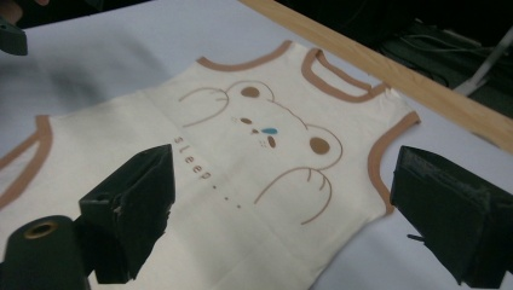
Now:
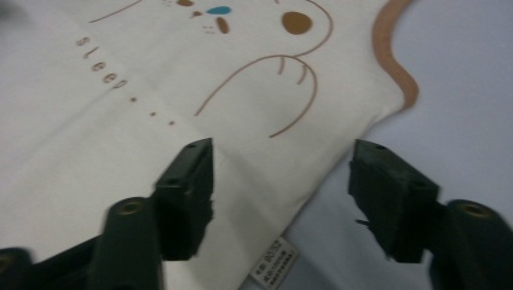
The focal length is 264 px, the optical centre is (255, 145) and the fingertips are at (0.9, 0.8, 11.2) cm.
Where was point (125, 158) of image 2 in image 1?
[209, 227]
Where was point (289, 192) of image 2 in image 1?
[314, 262]
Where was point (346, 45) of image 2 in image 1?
[351, 166]
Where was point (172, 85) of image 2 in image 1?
[239, 180]
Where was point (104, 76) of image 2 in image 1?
[193, 167]
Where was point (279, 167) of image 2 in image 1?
[307, 244]
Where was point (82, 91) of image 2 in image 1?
[180, 176]
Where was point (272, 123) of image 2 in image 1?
[303, 215]
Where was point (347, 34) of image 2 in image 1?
[352, 159]
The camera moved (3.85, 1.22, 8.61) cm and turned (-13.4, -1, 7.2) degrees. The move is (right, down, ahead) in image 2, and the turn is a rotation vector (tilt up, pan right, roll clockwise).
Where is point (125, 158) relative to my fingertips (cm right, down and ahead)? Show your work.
Same point in image 1: (209, 227)
Lens distortion: small
Corrected for the turn = (209, 227) rotated by (13.4, 1, -7.2) degrees = (222, 167)
Parallax in x = 222 - 125 = 97 px
Pixels from centre = 222 - 255 = -33 px
Depth = (focal length · move right - pixels from centre · move ahead) / parallax = (264 · 3.85 - (-33) · 8.61) / 97 = (1016.4 - (-284.13)) / 97 = 1300.53 / 97 = 13.4 cm
Right of the camera = (x - centre x) · depth / focal length = (125 - 255) · 13.4 / 264 = -6.6 cm
Down from the camera = (y - centre y) · depth / focal length = (158 - 145) · 13.4 / 264 = 0.7 cm
Offset = (right, down, depth) - fingertips = (-6.6, 0.7, 13.4) - (0.9, 0.8, 11.2) = (-7.5, -0.1, 2.2) cm
Is that point where the fingertips would close? no
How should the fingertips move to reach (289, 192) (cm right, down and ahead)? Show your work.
Same point in image 1: (314, 262)
Lens distortion: small
Corrected for the turn = (314, 262) rotated by (13.4, 1, -7.2) degrees = (324, 187)
Parallax in x = 324 - 289 = 35 px
Pixels from centre = 324 - 255 = 69 px
Depth = (focal length · move right - pixels from centre · move ahead) / parallax = (264 · 3.85 - 69 · 8.61) / 35 = (1016.4 - 594.09) / 35 = 422.31 / 35 = 12.1 cm
Right of the camera = (x - centre x) · depth / focal length = (289 - 255) · 12.1 / 264 = 1.6 cm
Down from the camera = (y - centre y) · depth / focal length = (192 - 145) · 12.1 / 264 = 2.2 cm
Offset = (right, down, depth) - fingertips = (1.6, 2.2, 12.1) - (0.9, 0.8, 11.2) = (0.7, 1.4, 0.9) cm
Is that point where the fingertips would close? maybe
